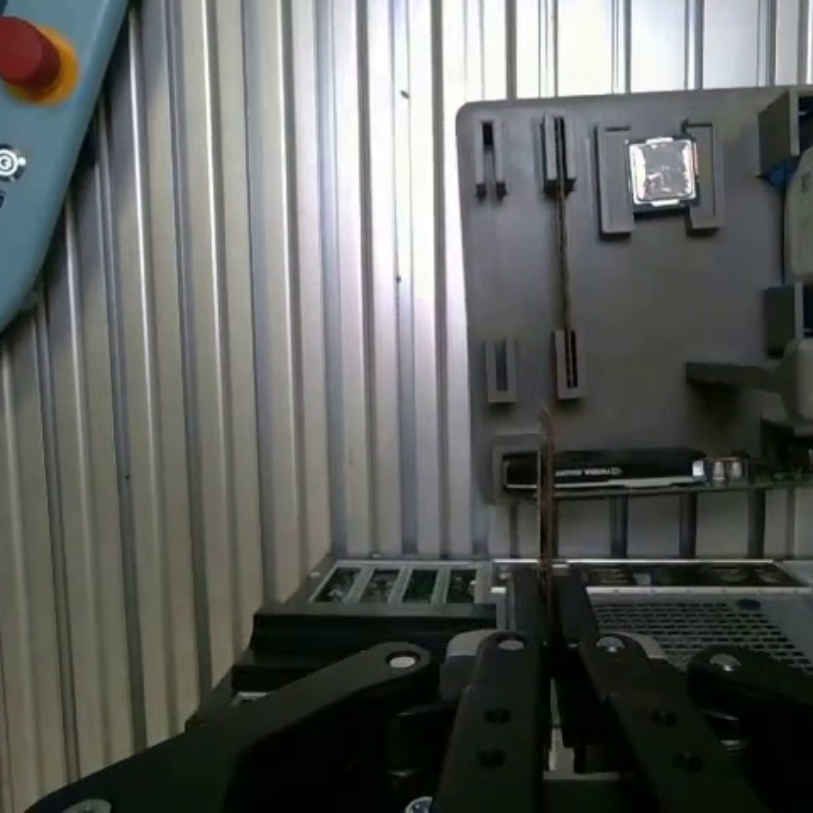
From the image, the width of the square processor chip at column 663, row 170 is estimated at 3.4cm.
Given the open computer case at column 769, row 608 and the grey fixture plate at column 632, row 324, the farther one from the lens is the grey fixture plate.
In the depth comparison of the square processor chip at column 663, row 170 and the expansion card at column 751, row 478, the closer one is the expansion card.
